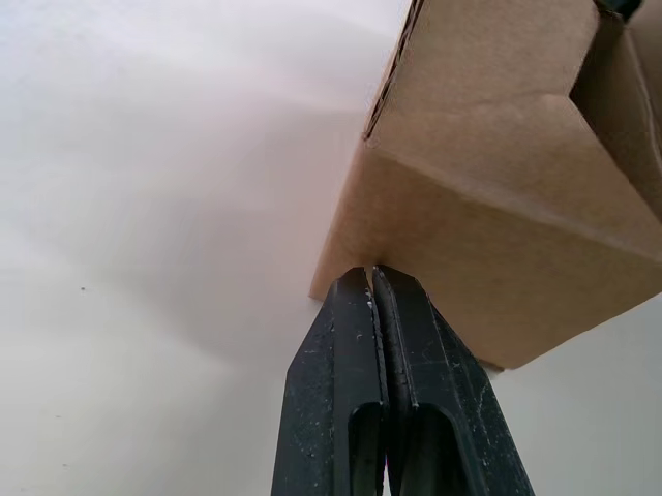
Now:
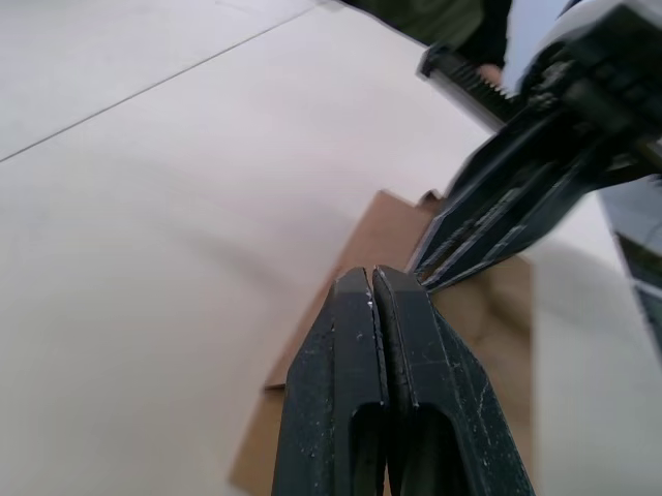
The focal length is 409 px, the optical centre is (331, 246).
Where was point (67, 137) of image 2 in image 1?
out of view
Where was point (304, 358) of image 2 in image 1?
on the gripper
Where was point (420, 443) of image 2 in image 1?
on the gripper
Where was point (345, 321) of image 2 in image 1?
on the gripper
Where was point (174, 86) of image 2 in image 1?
out of view
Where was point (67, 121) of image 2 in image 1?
out of view
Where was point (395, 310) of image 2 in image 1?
on the gripper
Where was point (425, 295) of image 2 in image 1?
on the gripper
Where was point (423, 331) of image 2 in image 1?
on the gripper
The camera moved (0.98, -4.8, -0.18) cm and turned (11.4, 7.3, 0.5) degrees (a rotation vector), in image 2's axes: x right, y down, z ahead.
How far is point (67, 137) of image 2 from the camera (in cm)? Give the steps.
In image 1: out of view, so can't triangulate
Depth by eye ~ 22.7 cm
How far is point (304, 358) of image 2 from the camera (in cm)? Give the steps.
In image 1: it moves with the camera, so can't triangulate
Depth by eye ~ 6.7 cm
